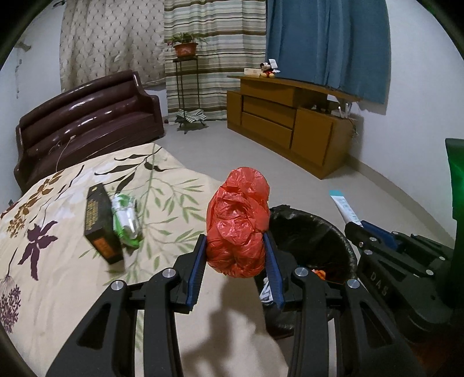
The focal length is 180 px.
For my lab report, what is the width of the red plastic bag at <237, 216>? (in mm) 41 millimetres
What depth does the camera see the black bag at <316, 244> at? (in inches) 13.2 inches
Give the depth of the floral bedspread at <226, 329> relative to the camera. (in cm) 11.4 centimetres
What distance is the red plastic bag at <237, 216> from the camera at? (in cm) 11.2 centimetres
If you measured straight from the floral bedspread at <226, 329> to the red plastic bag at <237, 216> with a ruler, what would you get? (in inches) 3.7 inches
